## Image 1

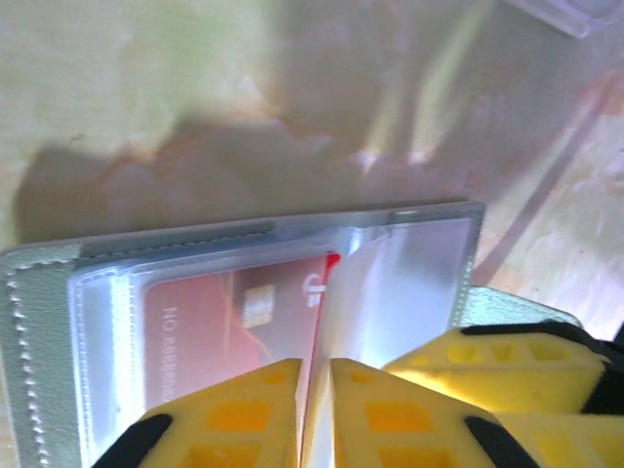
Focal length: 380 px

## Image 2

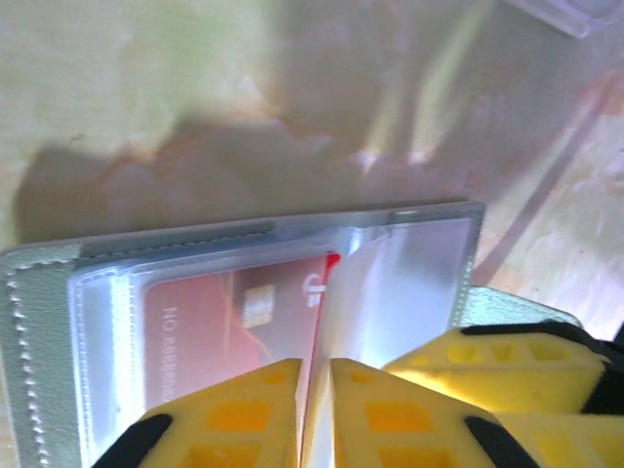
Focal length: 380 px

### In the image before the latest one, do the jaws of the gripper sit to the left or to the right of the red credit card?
Right.

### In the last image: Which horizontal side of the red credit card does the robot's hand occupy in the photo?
Right.

